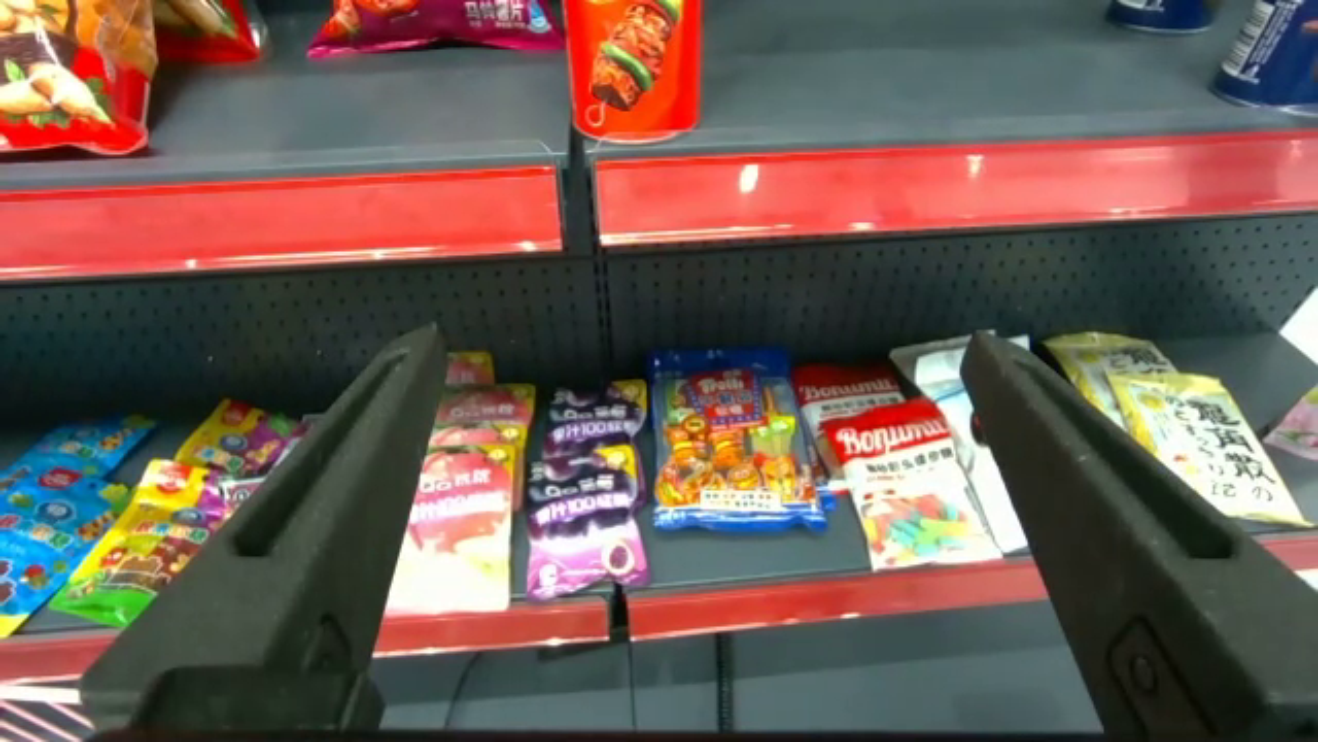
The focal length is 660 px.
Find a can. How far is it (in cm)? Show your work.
Position in the image: (633, 38)
Edge pixels: (569, 71), (699, 71)
Span in pixels = 699 - 569 = 130 px
Physical span: about 6.2 cm
Depth = focal length * physical span / span in pixels = 660 * 6.2 / 130 = 31.5 cm
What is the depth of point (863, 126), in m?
0.32
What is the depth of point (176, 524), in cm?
64.0
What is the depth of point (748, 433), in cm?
67.8
